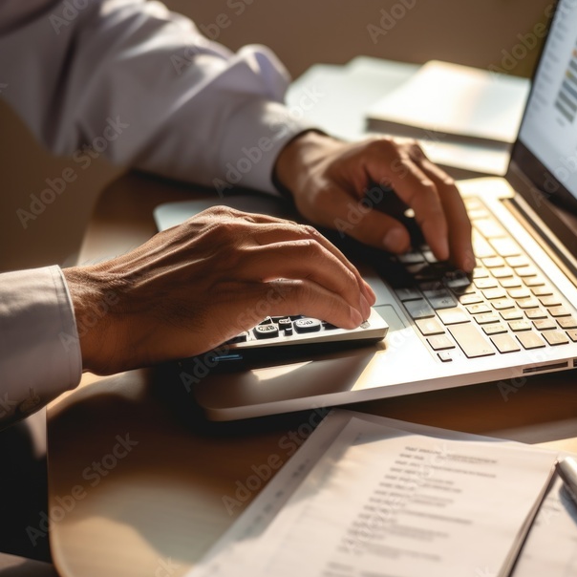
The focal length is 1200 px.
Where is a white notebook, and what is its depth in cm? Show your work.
Location: (454, 104)
Edges: (368, 110), (524, 102)
Size in the image = √((524 − 368)² + (110 − 102)²) = 156 px
Actual size ≈ 16.3 cm
Depth = focal length × actual size ÷ size in the image = 1200 × 16.3 ÷ 156 = 125.4 cm
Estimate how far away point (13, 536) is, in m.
0.859
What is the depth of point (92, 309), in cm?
74.7
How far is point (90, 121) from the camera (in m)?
1.096
